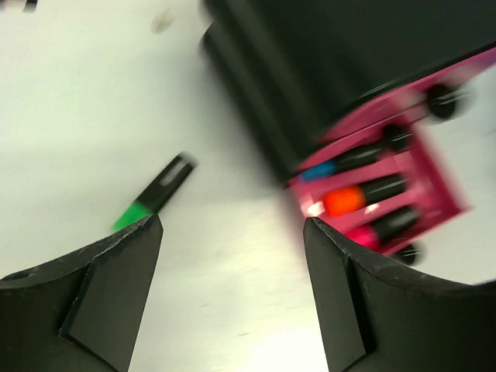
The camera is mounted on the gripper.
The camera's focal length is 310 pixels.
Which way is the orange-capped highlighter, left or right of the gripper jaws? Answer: Should be right.
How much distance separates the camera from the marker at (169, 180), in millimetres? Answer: I'd estimate 321 millimeters.
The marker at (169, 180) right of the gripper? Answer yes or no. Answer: No
